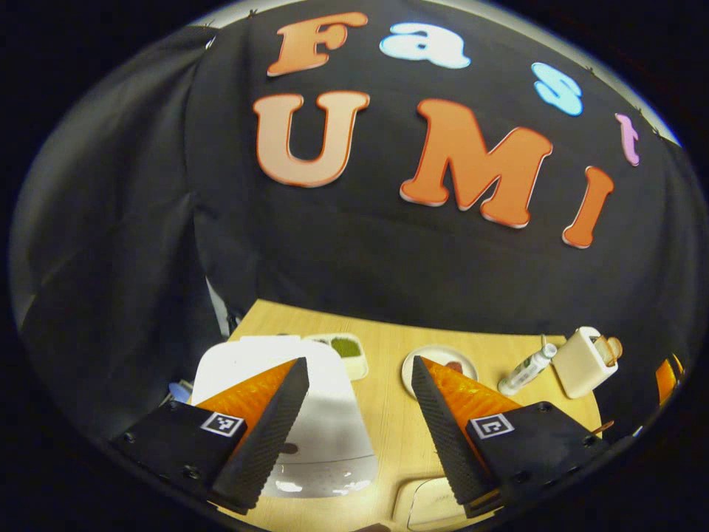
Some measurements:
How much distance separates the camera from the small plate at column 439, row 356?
54.3 cm
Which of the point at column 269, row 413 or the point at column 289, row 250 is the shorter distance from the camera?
the point at column 269, row 413
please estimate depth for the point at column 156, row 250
56.4 cm
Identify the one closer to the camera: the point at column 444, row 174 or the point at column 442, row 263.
the point at column 444, row 174
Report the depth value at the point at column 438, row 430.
8.1 cm
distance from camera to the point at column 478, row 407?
7.9 cm
